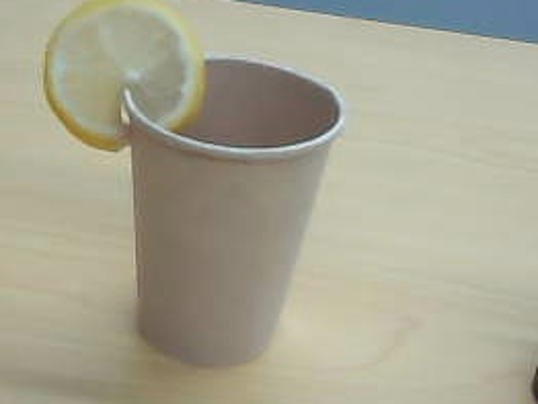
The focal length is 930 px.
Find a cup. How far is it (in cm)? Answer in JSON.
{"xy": [224, 187], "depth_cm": 28.5}
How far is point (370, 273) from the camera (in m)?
0.40
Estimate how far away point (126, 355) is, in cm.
33.6
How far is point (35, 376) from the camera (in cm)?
32.1
